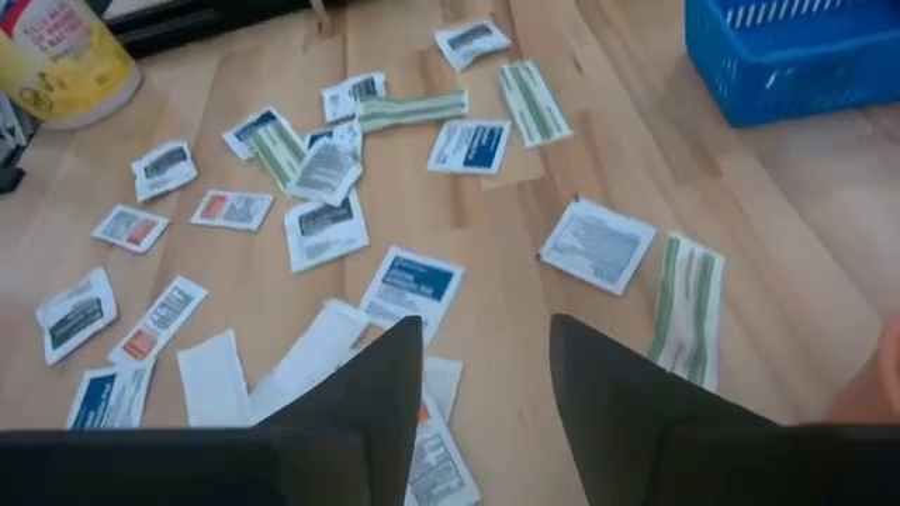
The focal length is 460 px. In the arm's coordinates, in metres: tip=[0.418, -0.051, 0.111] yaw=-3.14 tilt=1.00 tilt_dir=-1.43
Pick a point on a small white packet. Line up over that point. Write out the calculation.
Small white packet: pixel (130, 229)
Where the gripper would land: (525, 448)
Gap right in the image ≈ -0.281 m
Gap up in the image ≈ 0.165 m
Image right, in the arm's axes = (cos(yaw), sin(yaw)) = (cos(-3.14), sin(-3.14)) = (-1.000, -0.002)
Image up, in the arm's axes = (-sin(yaw), cos(yaw)) = (0.002, -1.000)
Move = gap right × image right + gap up × image up = -0.281 × (-1.000, -0.002) + 0.165 × (0.002, -1.000) = (0.281, -0.164) m
Target = tip + move = (0.418, -0.051) + (0.281, -0.164) = (0.699, -0.215) m
Distance to move = √(0.281² + (-0.164)²) = 0.325 m
Lined up already (within 0.02 m)? 0.325 ≥ 0.02, so no
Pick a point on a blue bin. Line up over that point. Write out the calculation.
Blue bin: pixel (795, 58)
Where the gripper would land: (525, 448)
Gap right in the image ≈ 0.156 m
Gap up in the image ≈ 0.168 m
Image right, in the arm's axes = (cos(yaw), sin(yaw)) = (cos(-3.14), sin(-3.14)) = (-1.000, -0.002)
Image up, in the arm's axes = (-sin(yaw), cos(yaw)) = (0.002, -1.000)
Move = gap right × image right + gap up × image up = 0.156 × (-1.000, -0.002) + 0.168 × (0.002, -1.000) = (-0.156, -0.168) m
Target = tip + move = (0.418, -0.051) + (-0.156, -0.168) = (0.262, -0.219) m
Distance to move = √((-0.156)² + (-0.168)²) = 0.229 m
Lined up already (within 0.02 m)? 0.229 ≥ 0.02, so no
